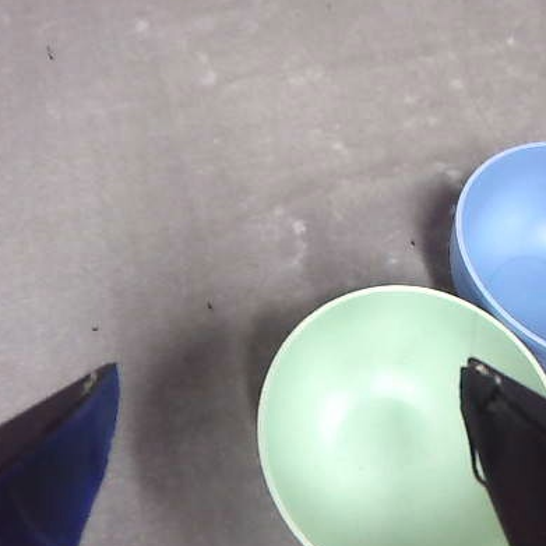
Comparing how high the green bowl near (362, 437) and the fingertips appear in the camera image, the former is lower.
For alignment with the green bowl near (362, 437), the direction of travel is right.
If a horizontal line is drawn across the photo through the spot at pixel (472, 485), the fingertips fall above it.
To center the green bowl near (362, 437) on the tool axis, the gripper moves 1.6 in to the right and 6.2 in down.
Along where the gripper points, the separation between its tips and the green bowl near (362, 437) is 7.6 in.
